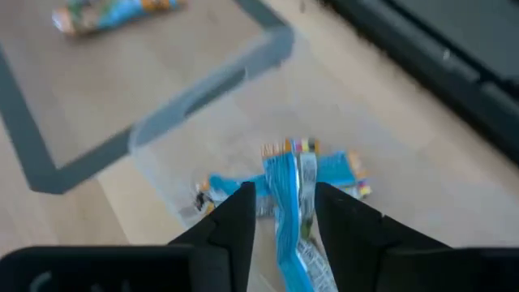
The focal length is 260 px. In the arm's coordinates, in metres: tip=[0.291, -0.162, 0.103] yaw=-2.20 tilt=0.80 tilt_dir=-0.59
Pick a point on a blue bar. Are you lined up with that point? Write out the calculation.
Blue bar: at (285, 202)
Spot straight below the gripper: (280, 224)
Gap right in the picture ≈ 0.004 m
Gap up in the picture ≈ 0.014 m
Picture right, in the arm's axes = (cos(yaw), sin(yaw)) = (cos(-2.20), sin(-2.20)) = (-0.589, -0.808)
Picture up, in the arm's axes = (-sin(yaw), cos(yaw)) = (0.808, -0.589)
Move = gap right × picture right + gap up × picture up = 0.004 × (-0.589, -0.808) + 0.014 × (0.808, -0.589) = (0.009, -0.011) m
New position = tip + move = (0.291, -0.162) + (0.009, -0.011) = (0.300, -0.173) m
Distance to move = √(0.009² + (-0.011)²) = 0.014 m
Lined up (within 0.02 m)? 0.014 < 0.02, so yes
